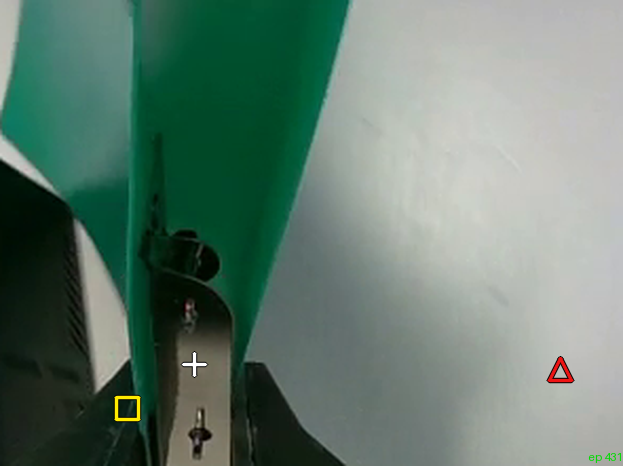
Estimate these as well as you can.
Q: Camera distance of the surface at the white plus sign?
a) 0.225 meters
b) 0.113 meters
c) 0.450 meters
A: b
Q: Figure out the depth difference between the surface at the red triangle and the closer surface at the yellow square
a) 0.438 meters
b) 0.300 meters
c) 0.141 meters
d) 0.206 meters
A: d
